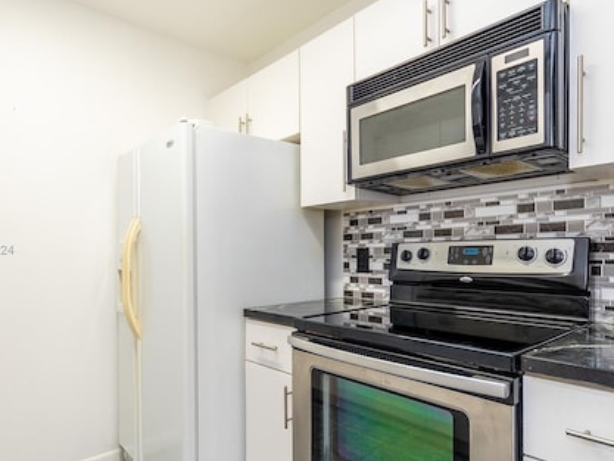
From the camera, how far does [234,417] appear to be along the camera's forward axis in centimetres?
179

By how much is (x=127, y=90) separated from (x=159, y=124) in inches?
9.5

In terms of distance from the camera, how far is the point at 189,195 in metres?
1.69

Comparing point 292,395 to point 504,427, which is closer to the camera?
point 504,427

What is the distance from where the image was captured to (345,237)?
2.27 meters

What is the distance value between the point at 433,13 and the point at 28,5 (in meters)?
1.92

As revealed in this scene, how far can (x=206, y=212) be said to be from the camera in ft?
5.68

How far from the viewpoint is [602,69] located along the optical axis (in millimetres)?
1180

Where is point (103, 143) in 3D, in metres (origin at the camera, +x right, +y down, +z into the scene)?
(-1.10, -0.46, 2.35)

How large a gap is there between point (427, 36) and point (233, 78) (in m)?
1.72

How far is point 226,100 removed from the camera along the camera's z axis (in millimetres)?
2569

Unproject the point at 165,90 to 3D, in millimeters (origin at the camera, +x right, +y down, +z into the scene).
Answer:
(-838, -822, 2596)

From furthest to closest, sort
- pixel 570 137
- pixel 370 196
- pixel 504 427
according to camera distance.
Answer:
pixel 370 196, pixel 570 137, pixel 504 427

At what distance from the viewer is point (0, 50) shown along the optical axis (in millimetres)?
2041

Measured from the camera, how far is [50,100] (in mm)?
2181

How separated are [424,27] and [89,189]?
1.78 meters

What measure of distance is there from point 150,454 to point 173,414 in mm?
323

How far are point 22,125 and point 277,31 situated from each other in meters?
1.47

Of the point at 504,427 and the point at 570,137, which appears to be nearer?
the point at 504,427

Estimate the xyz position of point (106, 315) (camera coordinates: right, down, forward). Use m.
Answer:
(-1.07, 0.46, 2.29)

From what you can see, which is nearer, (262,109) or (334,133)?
(334,133)

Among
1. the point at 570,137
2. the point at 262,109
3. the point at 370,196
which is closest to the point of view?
the point at 570,137

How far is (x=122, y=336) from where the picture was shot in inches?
86.5
